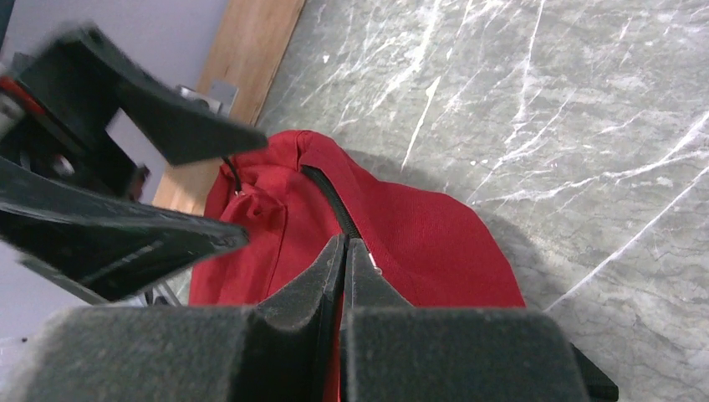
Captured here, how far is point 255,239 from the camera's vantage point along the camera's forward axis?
1.041 feet

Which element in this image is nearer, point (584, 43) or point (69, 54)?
point (69, 54)

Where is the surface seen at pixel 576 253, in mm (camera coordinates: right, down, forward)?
(154, 39, 257)

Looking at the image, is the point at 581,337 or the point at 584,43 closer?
the point at 581,337

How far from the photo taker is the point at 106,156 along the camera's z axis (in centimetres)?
22.3

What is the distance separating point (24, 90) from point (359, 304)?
208mm

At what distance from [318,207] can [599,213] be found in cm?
20.8

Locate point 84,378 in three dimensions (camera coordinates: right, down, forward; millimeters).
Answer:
(-23, 15, 30)

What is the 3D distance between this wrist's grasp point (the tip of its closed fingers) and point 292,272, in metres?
0.172

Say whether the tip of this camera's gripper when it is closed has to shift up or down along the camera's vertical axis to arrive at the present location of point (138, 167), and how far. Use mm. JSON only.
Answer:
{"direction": "up", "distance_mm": 41}

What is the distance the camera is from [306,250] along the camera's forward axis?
306mm

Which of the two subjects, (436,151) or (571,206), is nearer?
(571,206)

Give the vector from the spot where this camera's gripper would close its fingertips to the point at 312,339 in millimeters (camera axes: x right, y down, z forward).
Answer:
(-1, 2, -97)

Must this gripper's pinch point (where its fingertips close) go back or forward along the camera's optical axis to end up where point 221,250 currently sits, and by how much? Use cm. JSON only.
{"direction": "forward", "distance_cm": 4.8}

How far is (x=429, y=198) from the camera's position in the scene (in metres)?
0.288

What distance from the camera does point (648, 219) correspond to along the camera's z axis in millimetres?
235

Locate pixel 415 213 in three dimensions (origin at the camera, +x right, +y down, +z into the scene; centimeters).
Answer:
(4.1, 1.1, 27.9)

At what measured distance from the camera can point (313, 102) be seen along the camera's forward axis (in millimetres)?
471

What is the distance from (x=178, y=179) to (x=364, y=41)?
42.8 cm

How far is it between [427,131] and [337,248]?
10.00 inches

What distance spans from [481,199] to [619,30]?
16.0cm

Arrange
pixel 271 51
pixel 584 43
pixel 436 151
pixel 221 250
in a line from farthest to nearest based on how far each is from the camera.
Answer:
pixel 271 51
pixel 436 151
pixel 584 43
pixel 221 250

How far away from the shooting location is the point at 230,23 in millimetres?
636

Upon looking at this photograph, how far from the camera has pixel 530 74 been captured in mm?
301

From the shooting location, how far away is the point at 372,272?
0.101m

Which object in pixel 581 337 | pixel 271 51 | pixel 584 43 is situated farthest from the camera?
pixel 271 51

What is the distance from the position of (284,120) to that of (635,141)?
396 millimetres
